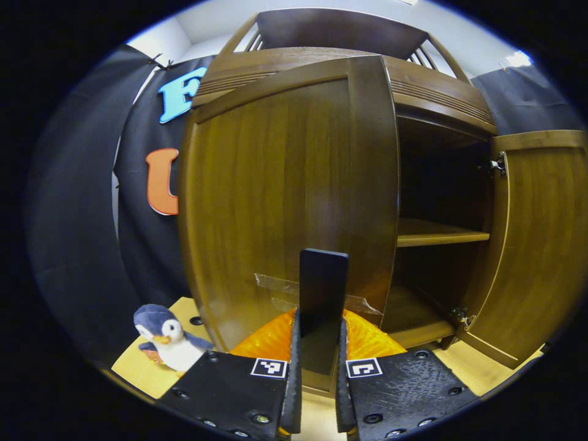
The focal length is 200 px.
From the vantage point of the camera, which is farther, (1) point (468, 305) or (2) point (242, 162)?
(1) point (468, 305)

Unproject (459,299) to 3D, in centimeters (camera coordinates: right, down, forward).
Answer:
(35.9, 20.3, 28.5)

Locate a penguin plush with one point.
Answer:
[166,336]

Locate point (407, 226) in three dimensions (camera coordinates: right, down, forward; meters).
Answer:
(0.237, 0.013, 0.361)

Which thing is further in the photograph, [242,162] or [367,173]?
[242,162]

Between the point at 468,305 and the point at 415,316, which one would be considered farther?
the point at 415,316

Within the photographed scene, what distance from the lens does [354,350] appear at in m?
0.075

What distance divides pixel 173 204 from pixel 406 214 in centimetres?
80.1

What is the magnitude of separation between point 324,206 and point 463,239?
26.7 cm

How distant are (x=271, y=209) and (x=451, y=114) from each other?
319 mm

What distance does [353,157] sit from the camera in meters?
0.136

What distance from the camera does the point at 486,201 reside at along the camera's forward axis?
23.1 cm

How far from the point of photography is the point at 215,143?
8.25 inches

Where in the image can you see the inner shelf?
(439, 233)

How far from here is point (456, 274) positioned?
31.6 centimetres

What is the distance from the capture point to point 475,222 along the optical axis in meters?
0.264

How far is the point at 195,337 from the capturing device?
32.0 centimetres

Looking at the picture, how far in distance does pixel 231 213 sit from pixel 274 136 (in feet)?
0.330

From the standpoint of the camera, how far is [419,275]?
0.484 metres
